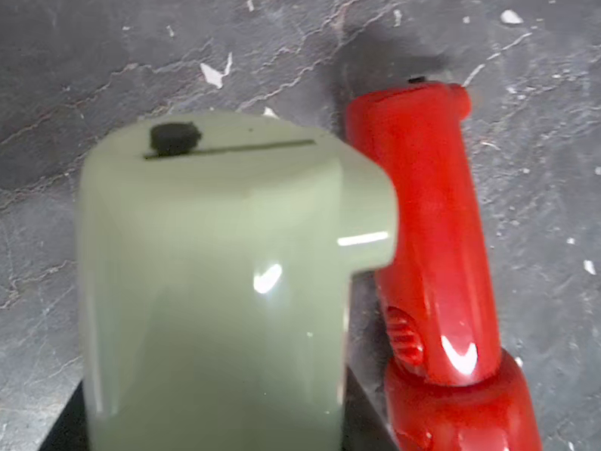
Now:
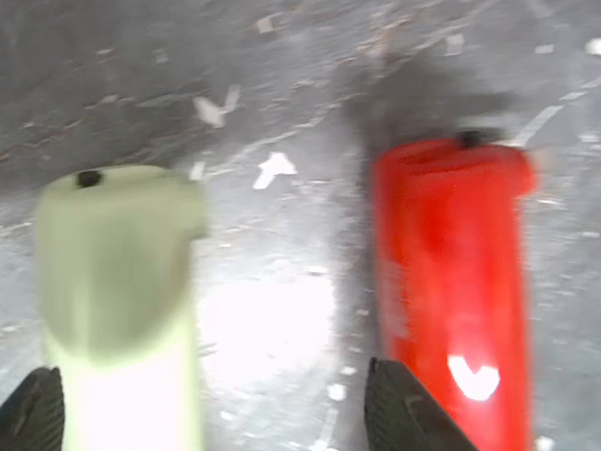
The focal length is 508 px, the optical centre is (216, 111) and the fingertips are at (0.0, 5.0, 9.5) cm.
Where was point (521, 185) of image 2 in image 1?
[460, 109]
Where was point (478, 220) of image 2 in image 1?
[430, 139]
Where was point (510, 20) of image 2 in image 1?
out of view
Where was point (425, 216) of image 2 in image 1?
[388, 141]
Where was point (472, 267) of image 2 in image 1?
[430, 180]
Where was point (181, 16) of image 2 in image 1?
out of view
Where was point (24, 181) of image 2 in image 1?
[64, 136]
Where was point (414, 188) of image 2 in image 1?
[380, 112]
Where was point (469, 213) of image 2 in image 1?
[422, 133]
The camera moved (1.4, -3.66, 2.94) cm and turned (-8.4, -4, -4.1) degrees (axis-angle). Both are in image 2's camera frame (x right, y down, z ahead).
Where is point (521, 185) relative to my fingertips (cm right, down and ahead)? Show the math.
Match in image 1: (460, 109)
Lens distortion: small
Corrected for the turn = (460, 109) rotated by (8.4, 4, 4.1) degrees = (510, 52)
Disparity in y = 52 - 185 = -133 px
Pixels from centre = 52 - 111 = -59 px
Depth = (focal length · move down - pixels from centre · move ahead) / disparity = (508 · (-3.66) - (-59) · 2.94) / (-133) = (-1859.28 - (-173.46)) / (-133) = -1685.82 / (-133) = 12.7 cm
Right of the camera ≈ 7.6 cm
Down from the camera ≈ 1.7 cm
From the fingertips = (right, down, depth) - fingertips = (7.6, 1.7, 12.7) - (0.0, 5.0, 9.5) = (7.6, -3.3, 3.2) cm
Between the fingers? no
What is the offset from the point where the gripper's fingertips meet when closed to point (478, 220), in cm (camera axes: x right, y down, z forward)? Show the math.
Match in image 1: (430, 139)
Lens distortion: small
Corrected for the turn = (430, 139) rotated by (8.4, 4, 4.1) degrees = (473, 81)
Disparity in y = 81 - 220 = -139 px
Pixels from centre = 81 - 111 = -30 px
Depth = (focal length · move down - pixels from centre · move ahead) / disparity = (508 · (-3.66) - (-30) · 2.94) / (-139) = (-1859.28 - (-88.2)) / (-139) = -1771.08 / (-139) = 12.7 cm
Right of the camera = (x - centre x) · depth / focal length = (478 - 216) · 12.7 / 508 = 6.5 cm
Down from the camera = (y - centre y) · depth / focal length = (220 - 111) · 12.7 / 508 = 2.7 cm
From the fingertips = (right, down, depth) - fingertips = (6.5, 2.7, 12.7) - (0.0, 5.0, 9.5) = (6.5, -2.3, 3.2) cm
Between the fingers? no
